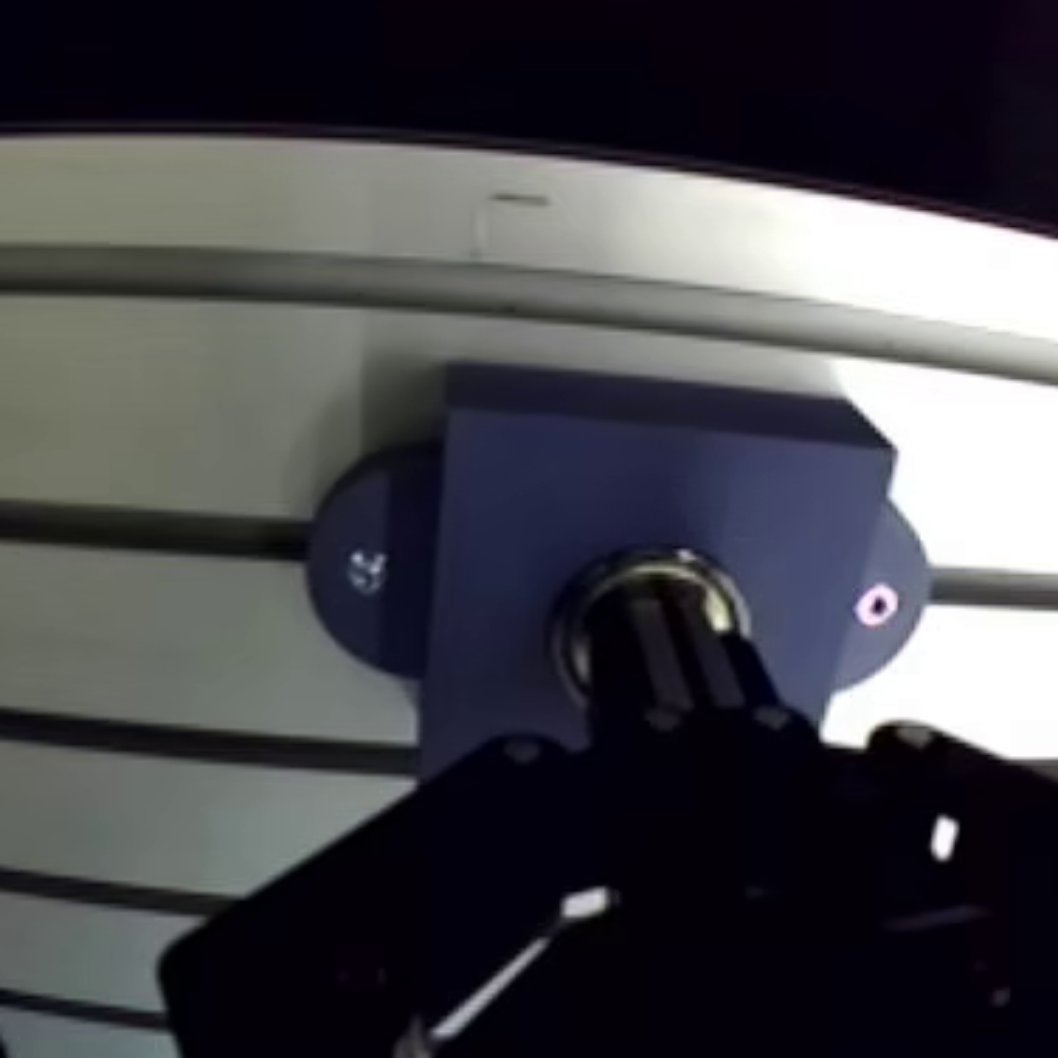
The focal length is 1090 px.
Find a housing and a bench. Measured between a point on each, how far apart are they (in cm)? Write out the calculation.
Housing: pixel (527, 479), depth: about 16.9 cm
Bench: pixel (105, 423), depth: about 18.8 cm
Gap in the image plane: about 7.6 cm
Depth gap = 18.8 - 16.9 = 1.9 cm
Distance = sqrt(gap in the image plane^2 + depth gap^2) = sqrt(7.6^2 + 1.9^2) = 7.8 cm
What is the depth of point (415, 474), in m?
0.183
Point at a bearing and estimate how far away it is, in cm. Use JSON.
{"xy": [645, 564], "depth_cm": 17.3}
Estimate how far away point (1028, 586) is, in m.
0.216
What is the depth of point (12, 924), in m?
0.248
